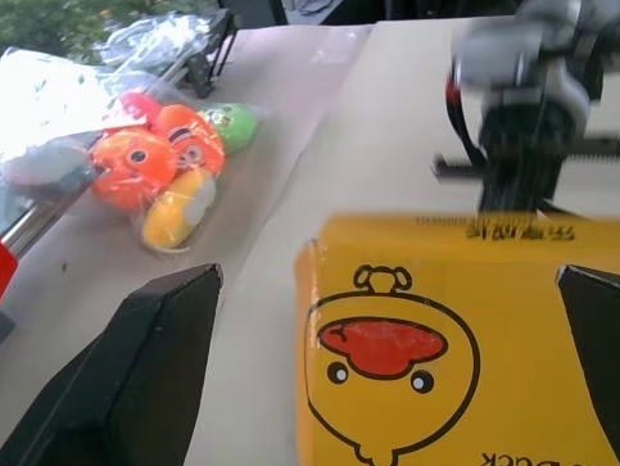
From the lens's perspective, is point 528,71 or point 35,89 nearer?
point 528,71

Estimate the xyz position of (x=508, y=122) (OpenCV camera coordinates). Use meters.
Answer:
(0.116, -0.065, 0.291)

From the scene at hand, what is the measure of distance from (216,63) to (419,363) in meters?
0.49

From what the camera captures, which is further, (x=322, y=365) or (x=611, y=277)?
(x=322, y=365)

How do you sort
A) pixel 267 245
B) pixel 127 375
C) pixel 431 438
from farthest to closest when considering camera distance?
1. pixel 267 245
2. pixel 431 438
3. pixel 127 375

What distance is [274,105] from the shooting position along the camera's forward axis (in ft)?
2.08

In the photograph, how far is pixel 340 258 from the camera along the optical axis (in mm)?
270

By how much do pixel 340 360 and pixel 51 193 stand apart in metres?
0.34

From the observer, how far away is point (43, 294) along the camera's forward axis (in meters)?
0.49

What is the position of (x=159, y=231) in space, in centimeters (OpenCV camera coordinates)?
(-14.0, -0.1, 48.5)

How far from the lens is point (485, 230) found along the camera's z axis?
0.26 metres

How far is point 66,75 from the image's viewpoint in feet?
1.77

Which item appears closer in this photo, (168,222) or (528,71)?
(528,71)

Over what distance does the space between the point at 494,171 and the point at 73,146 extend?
0.35 metres

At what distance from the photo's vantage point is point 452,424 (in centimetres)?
24.8

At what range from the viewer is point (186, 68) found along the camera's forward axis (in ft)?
1.95

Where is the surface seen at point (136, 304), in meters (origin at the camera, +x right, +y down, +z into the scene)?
(-0.026, 0.011, 0.078)

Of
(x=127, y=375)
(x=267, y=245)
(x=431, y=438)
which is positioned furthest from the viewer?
(x=267, y=245)

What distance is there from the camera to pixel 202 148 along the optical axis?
530 mm

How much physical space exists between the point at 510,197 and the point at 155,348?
0.902ft

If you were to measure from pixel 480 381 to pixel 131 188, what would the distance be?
0.36m

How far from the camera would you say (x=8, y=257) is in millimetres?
443
